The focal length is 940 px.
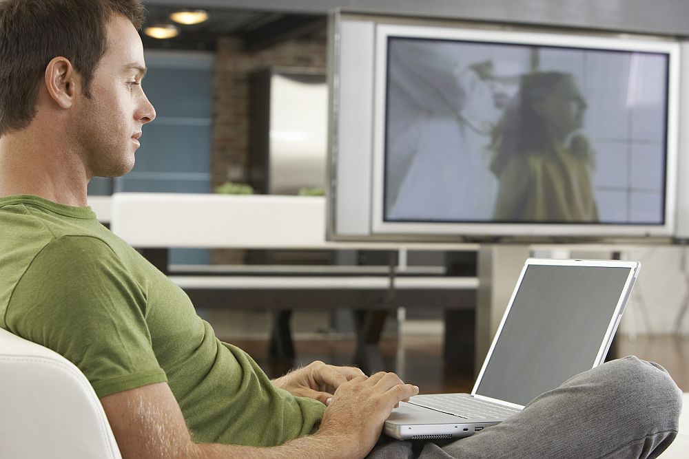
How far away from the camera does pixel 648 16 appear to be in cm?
512

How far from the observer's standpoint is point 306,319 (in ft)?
24.9

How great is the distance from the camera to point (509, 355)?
169cm

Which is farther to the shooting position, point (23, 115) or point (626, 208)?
point (626, 208)

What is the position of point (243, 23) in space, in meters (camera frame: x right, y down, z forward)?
(-0.91, -1.87, 8.55)

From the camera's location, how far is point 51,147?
3.91 feet

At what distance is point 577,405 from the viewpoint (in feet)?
3.94

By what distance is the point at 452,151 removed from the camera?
112 inches

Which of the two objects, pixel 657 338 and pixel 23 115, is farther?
pixel 657 338

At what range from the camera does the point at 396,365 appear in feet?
16.2

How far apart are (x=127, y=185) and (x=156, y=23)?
1.68m

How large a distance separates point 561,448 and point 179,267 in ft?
11.2

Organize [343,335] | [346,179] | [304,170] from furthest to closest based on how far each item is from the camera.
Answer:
[304,170], [343,335], [346,179]

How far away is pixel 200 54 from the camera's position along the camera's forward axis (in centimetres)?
919

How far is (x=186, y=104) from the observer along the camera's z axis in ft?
30.6

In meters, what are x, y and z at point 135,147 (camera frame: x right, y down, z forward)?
(-0.28, -0.11, 1.27)

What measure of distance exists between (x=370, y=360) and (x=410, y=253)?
2678 mm

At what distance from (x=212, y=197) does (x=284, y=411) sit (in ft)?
9.02

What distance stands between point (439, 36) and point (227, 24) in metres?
6.15

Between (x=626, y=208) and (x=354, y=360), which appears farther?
(x=354, y=360)

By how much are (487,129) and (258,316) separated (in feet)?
16.9

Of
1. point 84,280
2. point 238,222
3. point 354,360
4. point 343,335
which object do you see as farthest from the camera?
point 343,335

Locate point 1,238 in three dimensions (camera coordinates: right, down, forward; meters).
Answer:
(-0.40, 0.01, 1.11)
